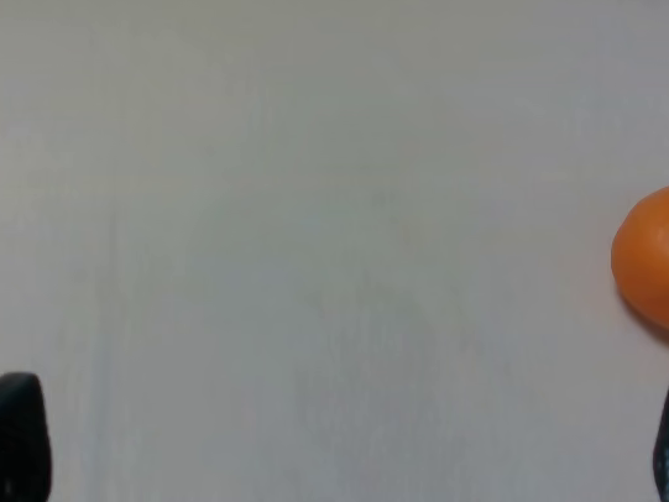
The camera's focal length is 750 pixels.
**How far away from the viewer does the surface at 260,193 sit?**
Relative to the camera, the surface at 260,193 sits at a depth of 42.4 centimetres.

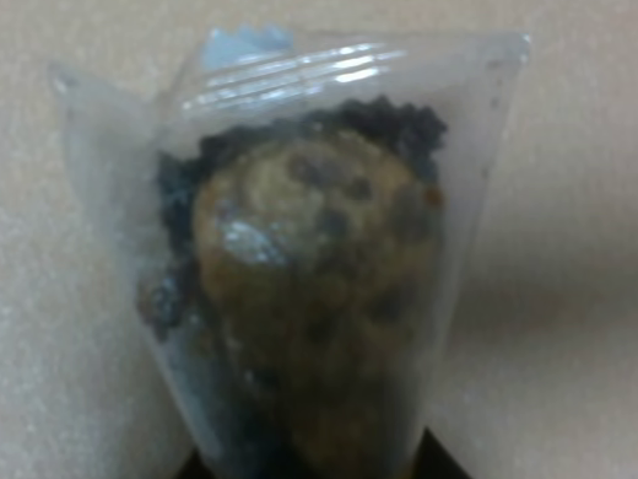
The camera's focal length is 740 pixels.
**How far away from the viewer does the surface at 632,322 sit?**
Relative to the camera, the surface at 632,322 sits at a depth of 13.3 centimetres.

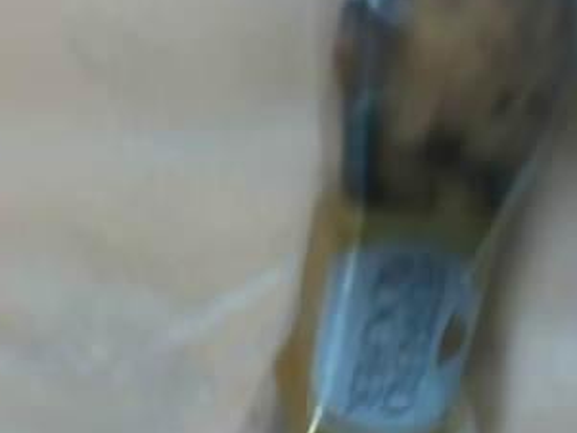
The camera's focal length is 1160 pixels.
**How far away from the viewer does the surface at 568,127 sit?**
Relative to the camera, the surface at 568,127 sits at a depth of 21.2 centimetres.

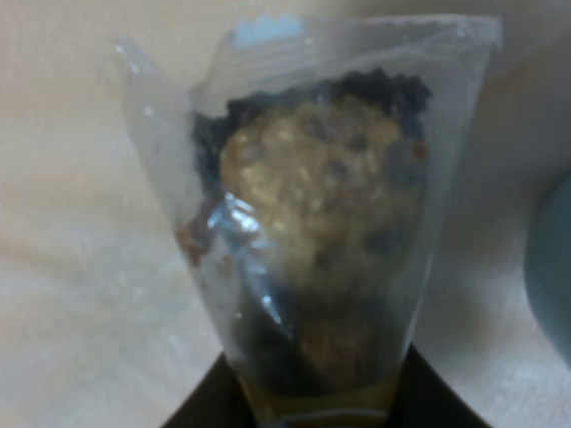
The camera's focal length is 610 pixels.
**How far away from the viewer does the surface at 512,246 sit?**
Relative to the camera, the surface at 512,246 sits at a depth of 18.0 centimetres.

